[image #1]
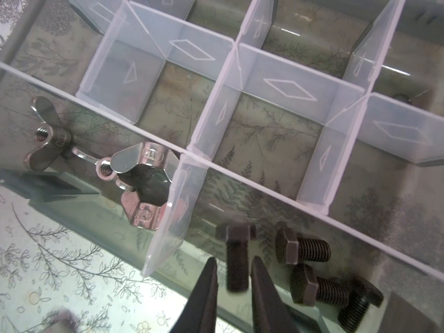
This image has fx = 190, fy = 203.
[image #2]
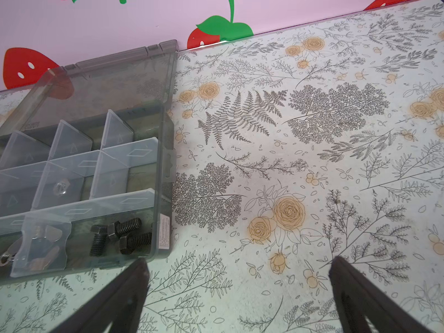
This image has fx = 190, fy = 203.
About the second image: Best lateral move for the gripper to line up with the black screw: left.
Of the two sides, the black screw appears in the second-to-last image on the right.
